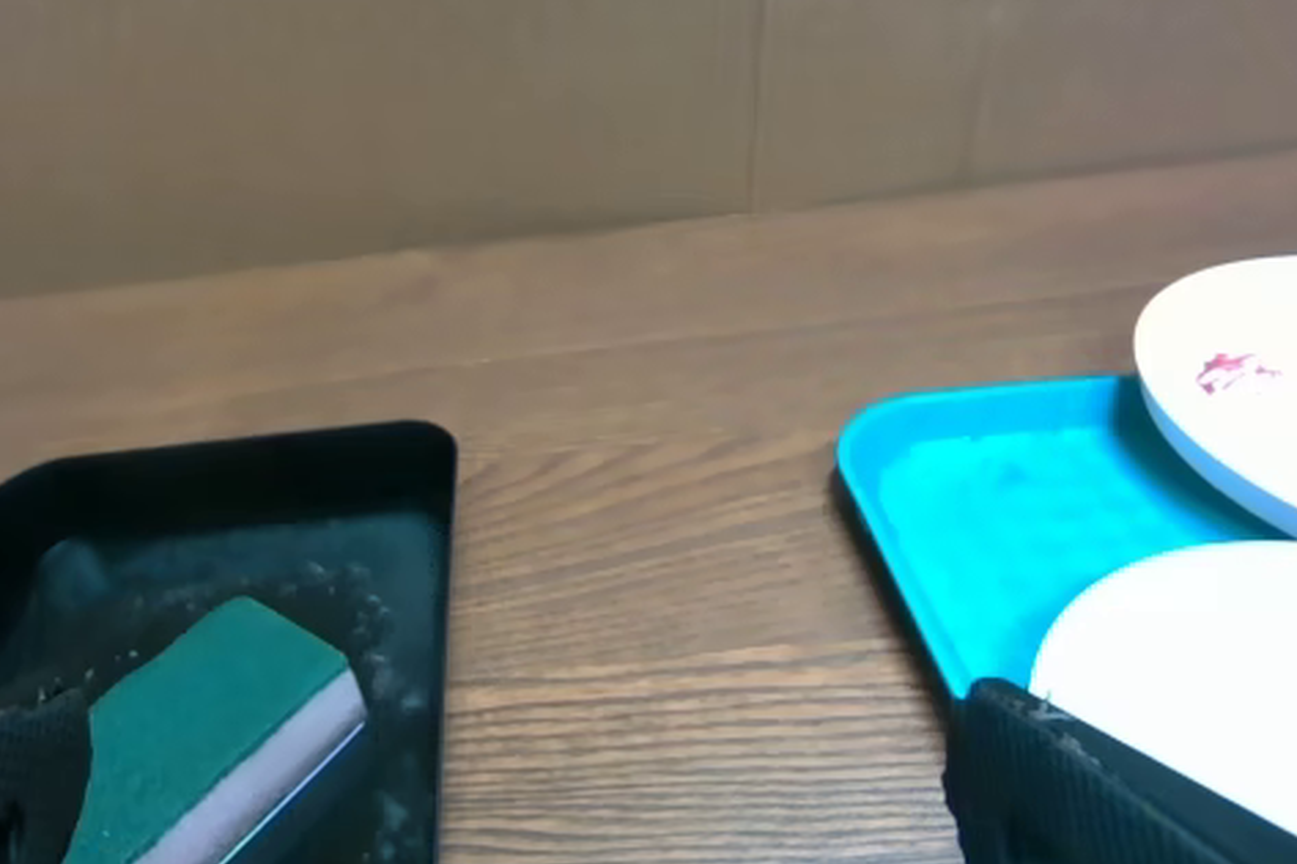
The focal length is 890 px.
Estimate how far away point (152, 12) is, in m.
0.536
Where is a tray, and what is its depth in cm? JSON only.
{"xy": [1018, 484], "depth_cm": 33.9}
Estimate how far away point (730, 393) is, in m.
0.416
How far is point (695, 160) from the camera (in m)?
0.580
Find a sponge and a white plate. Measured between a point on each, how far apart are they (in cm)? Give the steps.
Sponge: at (226, 720), depth ≈ 24.9 cm
White plate: at (1218, 651), depth ≈ 26.2 cm
Offset in the image plane ≈ 29.1 cm
Depth offset = 26.2 - 24.9 = 1.3 cm
Total distance = sqrt(offset in the image plane^2 + depth offset^2) = sqrt(29.1^2 + 1.3^2) = 29.1 cm
